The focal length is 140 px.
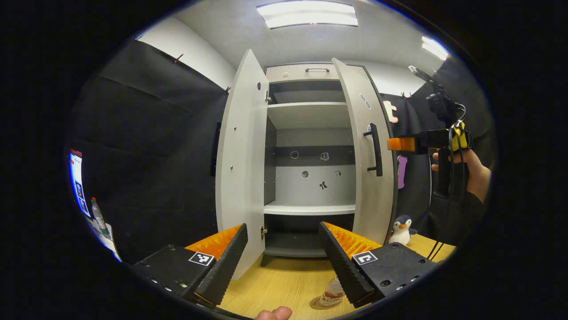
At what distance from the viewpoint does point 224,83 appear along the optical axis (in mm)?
1664

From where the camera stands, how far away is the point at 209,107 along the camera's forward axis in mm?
1025

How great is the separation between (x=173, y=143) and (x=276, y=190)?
2.416ft

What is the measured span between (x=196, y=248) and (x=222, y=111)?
4.649 feet

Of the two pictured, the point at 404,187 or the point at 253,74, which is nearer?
the point at 253,74

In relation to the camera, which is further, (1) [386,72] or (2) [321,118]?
(1) [386,72]

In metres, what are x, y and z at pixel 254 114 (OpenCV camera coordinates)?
(-0.093, -0.160, 0.388)

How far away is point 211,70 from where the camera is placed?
1299mm

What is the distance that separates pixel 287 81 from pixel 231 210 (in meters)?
0.602

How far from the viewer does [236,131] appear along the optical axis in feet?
0.920

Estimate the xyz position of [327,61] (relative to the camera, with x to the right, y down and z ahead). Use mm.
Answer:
(667, -1892, 1709)

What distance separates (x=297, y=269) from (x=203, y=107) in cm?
134.8

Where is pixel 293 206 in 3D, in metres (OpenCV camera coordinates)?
(0.027, 0.197, 0.549)

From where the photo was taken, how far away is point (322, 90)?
60.1cm

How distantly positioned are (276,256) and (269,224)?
20.9 centimetres

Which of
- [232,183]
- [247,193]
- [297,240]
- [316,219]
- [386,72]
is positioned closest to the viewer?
[232,183]

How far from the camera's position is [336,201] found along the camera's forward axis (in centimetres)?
69.4

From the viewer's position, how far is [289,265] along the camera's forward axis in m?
0.485

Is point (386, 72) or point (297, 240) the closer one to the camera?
point (297, 240)

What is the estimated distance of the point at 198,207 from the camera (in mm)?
850

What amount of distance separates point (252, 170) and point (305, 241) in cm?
45.0

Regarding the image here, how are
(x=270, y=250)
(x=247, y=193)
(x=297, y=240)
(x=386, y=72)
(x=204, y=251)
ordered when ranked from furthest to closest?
1. (x=386, y=72)
2. (x=297, y=240)
3. (x=270, y=250)
4. (x=247, y=193)
5. (x=204, y=251)

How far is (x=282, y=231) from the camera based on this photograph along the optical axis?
2.192ft
